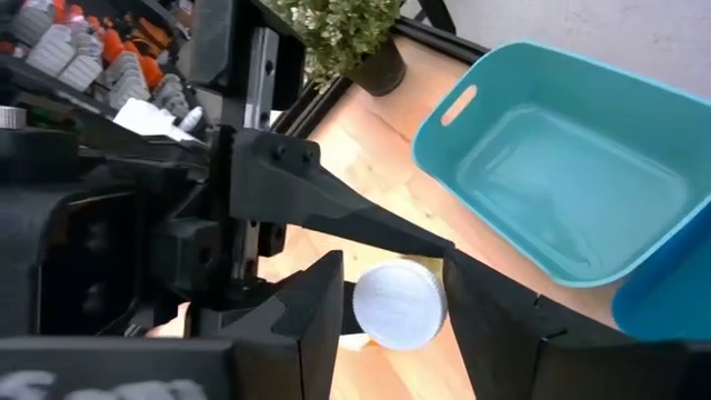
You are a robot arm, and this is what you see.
Tell me the end-effector-frame translation to the white cap @ (398, 292). Measure in centimetres. Return JSON. Positive means right and up and forward.

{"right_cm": 0.1, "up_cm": -0.3, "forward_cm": -1.1}

Which direction, left or right, aligns the end effector with the teal bin @ (571, 153)? Return JSON.

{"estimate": "right"}

How far ahead of the fingertips is the teal bin @ (571, 153), measured along the gripper's pointing direction in centimetres? Return JSON.

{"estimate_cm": 22.7}

